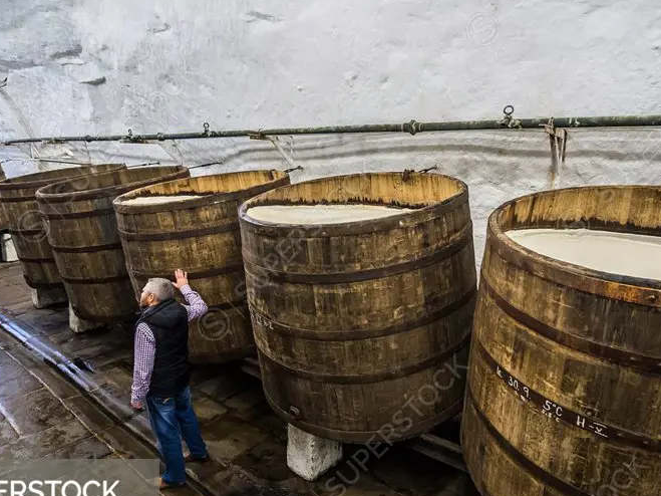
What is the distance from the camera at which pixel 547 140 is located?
3128 mm

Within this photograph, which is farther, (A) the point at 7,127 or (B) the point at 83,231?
(A) the point at 7,127

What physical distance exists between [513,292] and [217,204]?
8.70ft

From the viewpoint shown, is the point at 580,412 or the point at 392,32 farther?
the point at 392,32

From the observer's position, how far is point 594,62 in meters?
2.90

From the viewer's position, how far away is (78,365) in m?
4.92

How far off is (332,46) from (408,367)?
10.6ft

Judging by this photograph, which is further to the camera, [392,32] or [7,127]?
[7,127]

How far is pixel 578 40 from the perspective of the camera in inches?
116

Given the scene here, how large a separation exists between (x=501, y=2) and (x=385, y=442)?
313cm

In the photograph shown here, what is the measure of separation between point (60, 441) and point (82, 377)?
100cm

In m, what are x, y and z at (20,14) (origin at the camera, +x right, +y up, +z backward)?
(-5.19, 3.93, -8.60)

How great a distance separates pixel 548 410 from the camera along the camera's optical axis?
1.49 metres

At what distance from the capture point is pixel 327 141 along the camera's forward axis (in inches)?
181

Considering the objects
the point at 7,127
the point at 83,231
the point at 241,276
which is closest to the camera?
the point at 241,276

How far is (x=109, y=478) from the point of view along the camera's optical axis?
3.35m

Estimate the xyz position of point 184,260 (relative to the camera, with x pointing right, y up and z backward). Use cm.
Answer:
(-114, -11, -378)

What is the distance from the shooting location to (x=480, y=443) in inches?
74.1

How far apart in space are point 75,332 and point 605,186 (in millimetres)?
5962

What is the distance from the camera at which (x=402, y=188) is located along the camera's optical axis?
3502 millimetres

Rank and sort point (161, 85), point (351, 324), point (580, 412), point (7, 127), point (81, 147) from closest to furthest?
point (580, 412) < point (351, 324) < point (161, 85) < point (81, 147) < point (7, 127)

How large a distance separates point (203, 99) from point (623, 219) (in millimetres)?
5164

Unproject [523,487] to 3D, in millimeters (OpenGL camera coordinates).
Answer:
(750, -928, -1639)
